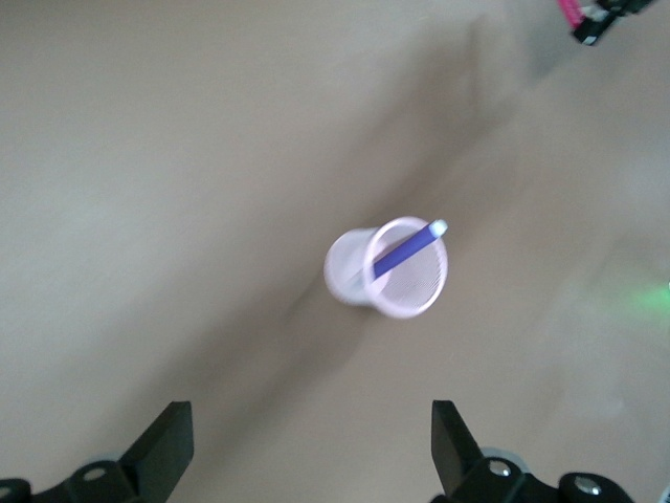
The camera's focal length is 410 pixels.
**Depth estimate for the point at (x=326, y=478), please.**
17.4 inches

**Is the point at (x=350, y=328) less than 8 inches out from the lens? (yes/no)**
no

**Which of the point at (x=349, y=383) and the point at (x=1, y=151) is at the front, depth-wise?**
the point at (x=1, y=151)

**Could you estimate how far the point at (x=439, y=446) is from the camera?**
5.4 inches

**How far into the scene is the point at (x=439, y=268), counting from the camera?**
16.4 inches

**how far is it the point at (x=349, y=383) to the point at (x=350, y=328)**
2.4 inches

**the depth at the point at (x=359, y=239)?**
15.8 inches

